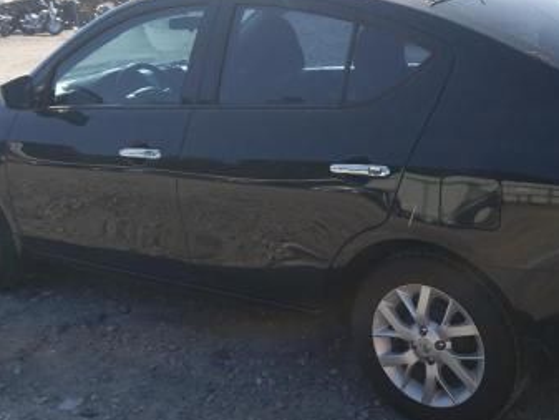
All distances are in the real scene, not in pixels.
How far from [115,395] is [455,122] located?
194 centimetres

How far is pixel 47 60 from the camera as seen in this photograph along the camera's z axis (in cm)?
470

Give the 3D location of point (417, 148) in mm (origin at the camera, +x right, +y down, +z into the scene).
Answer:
(491, -219, 3149)

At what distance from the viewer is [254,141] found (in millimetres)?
3656

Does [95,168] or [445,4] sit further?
[95,168]

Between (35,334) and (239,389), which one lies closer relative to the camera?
(239,389)

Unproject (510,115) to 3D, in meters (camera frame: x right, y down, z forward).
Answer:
(0.78, -0.32, 2.97)

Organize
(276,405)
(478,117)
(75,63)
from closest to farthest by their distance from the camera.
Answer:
(478,117)
(276,405)
(75,63)

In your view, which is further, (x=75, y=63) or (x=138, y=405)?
(x=75, y=63)

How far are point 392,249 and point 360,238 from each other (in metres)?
0.13

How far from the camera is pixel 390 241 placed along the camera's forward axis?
328 cm

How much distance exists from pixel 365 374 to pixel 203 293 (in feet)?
2.98

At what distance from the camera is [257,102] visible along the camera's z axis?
147 inches

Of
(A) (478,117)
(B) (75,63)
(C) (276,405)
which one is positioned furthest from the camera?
(B) (75,63)

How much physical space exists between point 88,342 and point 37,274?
101 cm

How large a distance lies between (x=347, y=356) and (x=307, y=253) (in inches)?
29.3

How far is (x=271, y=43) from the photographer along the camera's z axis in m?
3.79

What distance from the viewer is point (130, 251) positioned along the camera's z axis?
4291 mm

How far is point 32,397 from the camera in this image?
401 cm

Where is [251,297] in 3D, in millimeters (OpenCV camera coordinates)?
(-120, 379, 3880)

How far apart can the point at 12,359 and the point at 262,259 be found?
148 cm

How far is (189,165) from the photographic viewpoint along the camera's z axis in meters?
3.87

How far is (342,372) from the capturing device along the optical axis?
12.9ft
